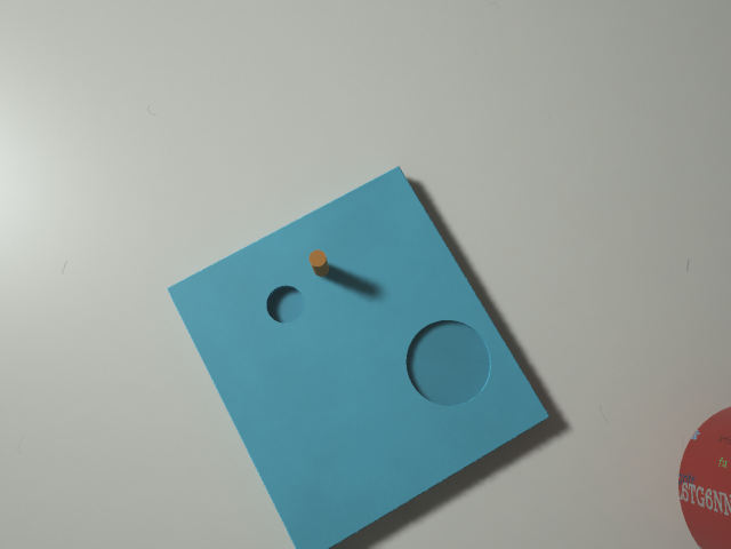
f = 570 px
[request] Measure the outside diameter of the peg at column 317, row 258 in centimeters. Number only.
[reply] 0.8
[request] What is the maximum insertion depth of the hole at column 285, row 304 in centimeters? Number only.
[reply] 0.5
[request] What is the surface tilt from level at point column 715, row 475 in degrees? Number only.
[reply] 89
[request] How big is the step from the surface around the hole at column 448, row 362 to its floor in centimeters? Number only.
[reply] 0.3
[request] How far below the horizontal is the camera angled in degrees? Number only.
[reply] 79
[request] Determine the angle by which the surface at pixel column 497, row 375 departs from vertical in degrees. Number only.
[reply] 89
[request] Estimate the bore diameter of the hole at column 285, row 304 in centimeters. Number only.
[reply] 1.9
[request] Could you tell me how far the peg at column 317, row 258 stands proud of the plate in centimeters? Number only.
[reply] 2.4
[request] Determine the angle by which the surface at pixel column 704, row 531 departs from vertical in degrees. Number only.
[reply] 1
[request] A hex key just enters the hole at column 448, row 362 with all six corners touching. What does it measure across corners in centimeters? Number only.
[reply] 4.2
